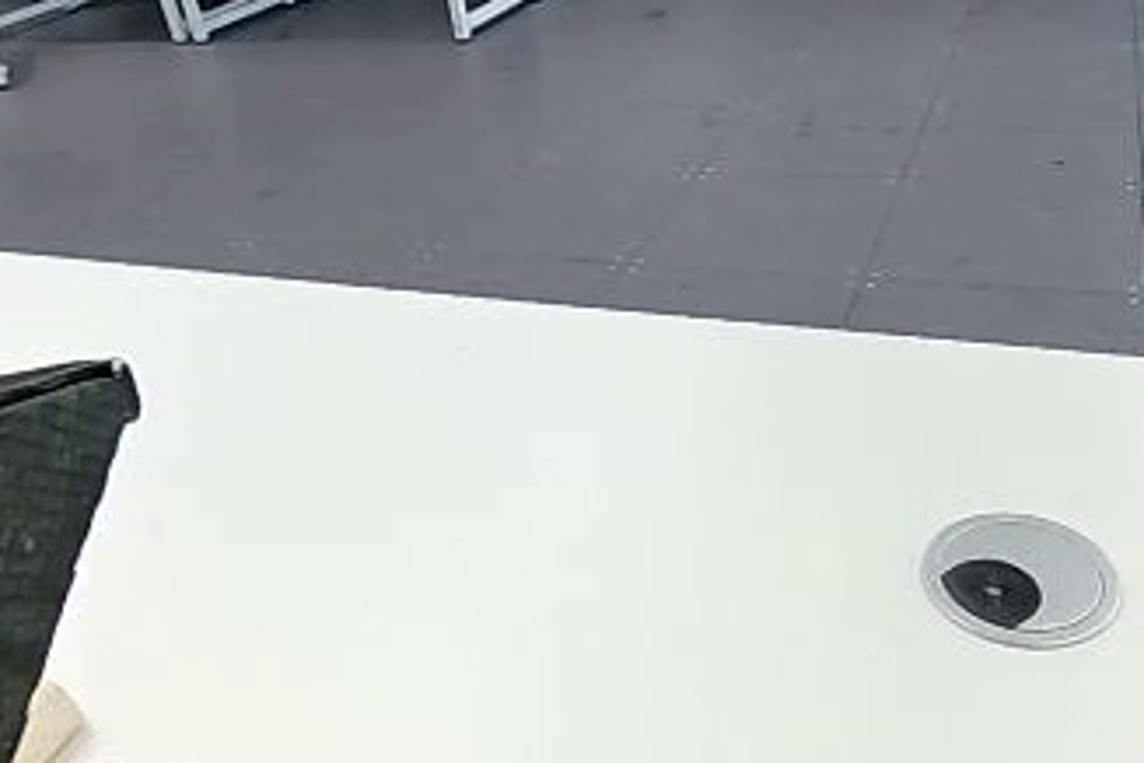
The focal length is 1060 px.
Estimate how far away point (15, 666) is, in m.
0.082
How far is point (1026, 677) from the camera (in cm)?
30.0
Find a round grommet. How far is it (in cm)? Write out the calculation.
Pixel: (1019, 582)
Endpoints: (925, 581), (1117, 581)
Size in the image = 1117 − 925 = 192 px
True size ≈ 5.6 cm
Depth = focal length × true size ÷ size in the image = 1060 × 5.6 ÷ 192 = 30.9 cm
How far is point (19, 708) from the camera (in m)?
0.083
